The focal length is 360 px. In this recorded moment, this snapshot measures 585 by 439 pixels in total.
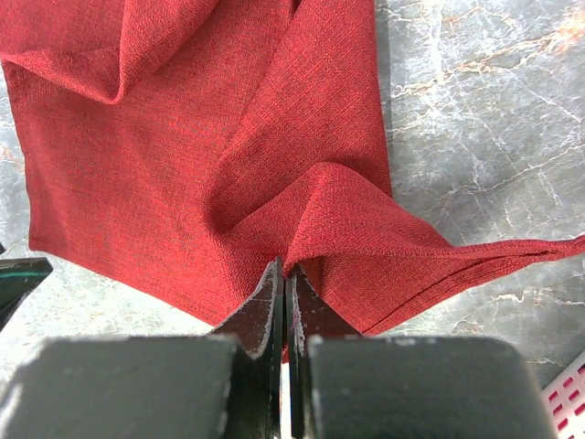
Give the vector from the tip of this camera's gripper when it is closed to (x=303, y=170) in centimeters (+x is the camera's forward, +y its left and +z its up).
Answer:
(6.3, -1.0, 5.0)

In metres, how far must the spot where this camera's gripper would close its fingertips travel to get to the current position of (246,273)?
0.070

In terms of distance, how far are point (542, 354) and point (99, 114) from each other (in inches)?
12.52

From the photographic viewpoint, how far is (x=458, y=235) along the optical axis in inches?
8.01

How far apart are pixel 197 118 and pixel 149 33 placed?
0.060m

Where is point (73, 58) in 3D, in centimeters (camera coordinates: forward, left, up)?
(19.8, 12.2, 9.1)

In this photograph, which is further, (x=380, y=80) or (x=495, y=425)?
(x=380, y=80)

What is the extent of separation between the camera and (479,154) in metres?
0.193

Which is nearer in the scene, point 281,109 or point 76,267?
point 281,109

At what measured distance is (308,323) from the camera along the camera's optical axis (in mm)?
85

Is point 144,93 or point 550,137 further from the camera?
point 144,93

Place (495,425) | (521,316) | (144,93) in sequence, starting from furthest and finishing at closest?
1. (144,93)
2. (521,316)
3. (495,425)

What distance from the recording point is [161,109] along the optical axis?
0.232 metres

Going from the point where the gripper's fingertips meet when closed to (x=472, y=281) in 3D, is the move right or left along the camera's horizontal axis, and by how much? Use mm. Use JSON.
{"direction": "right", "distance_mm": 96}

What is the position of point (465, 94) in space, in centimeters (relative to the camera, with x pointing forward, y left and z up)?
(18.9, -9.3, 6.7)

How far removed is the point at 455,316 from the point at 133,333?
0.765 feet

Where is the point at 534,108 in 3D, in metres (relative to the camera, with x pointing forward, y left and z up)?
(0.182, -0.125, 0.058)

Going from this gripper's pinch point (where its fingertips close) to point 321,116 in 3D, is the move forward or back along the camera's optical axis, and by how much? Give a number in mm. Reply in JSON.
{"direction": "forward", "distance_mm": 51}

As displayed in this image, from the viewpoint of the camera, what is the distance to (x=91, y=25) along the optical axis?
0.235 metres

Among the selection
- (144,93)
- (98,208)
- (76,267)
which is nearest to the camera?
(144,93)

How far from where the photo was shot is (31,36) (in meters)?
0.246

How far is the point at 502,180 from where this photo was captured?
0.631 feet

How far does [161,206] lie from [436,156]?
0.586 ft

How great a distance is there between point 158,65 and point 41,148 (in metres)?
0.136

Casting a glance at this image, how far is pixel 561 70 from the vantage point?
0.579 feet

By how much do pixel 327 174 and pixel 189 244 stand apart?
113 mm

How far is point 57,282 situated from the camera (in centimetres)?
29.0
